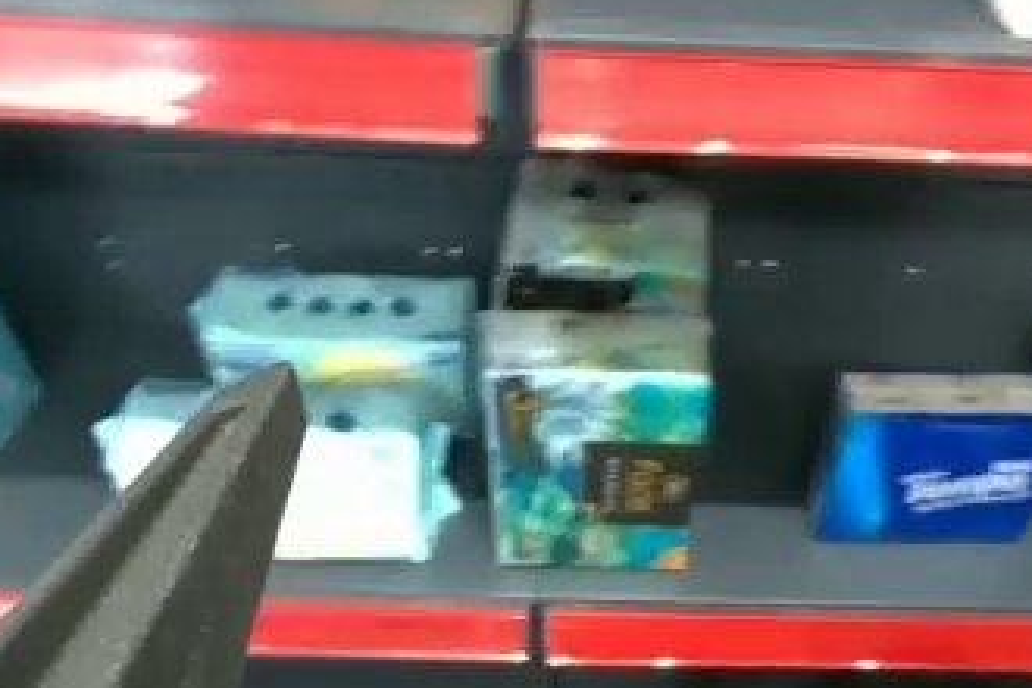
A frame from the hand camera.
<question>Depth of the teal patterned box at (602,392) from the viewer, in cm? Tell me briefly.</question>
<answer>Along the camera's viewing axis, the teal patterned box at (602,392) is 61.1cm out.</answer>
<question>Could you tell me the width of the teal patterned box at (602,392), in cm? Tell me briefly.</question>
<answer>Side to side, the width of the teal patterned box at (602,392) is about 13.4cm.</answer>
